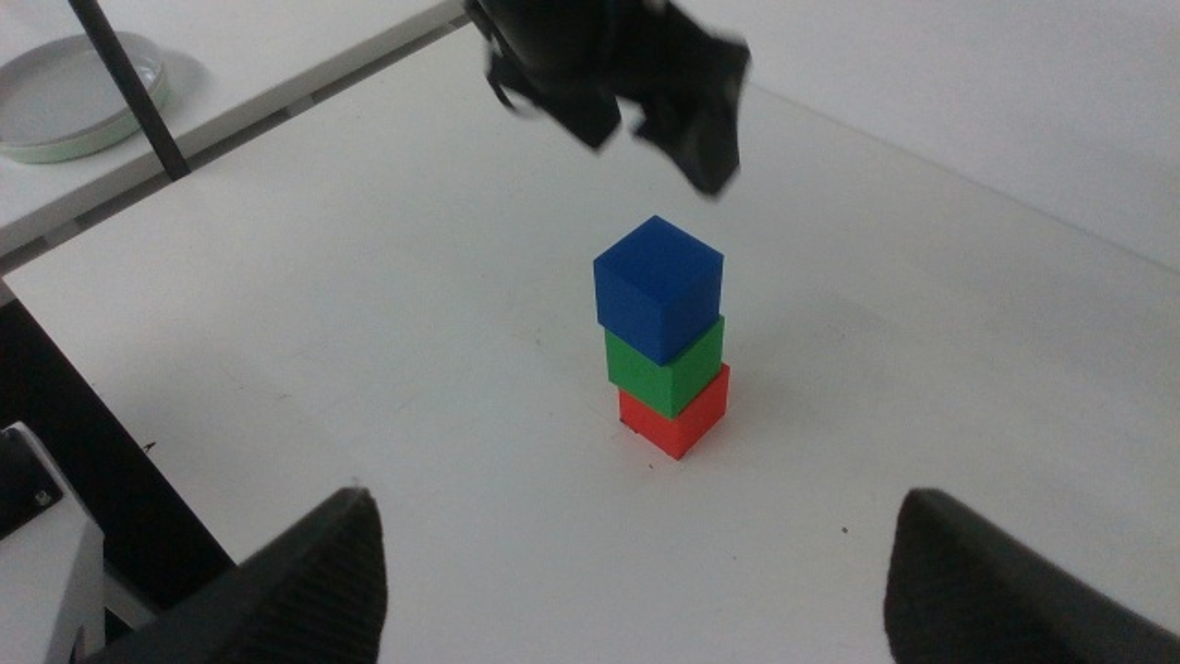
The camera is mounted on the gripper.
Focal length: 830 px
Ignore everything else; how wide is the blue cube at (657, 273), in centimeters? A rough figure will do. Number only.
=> 7
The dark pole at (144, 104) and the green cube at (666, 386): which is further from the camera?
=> dark pole
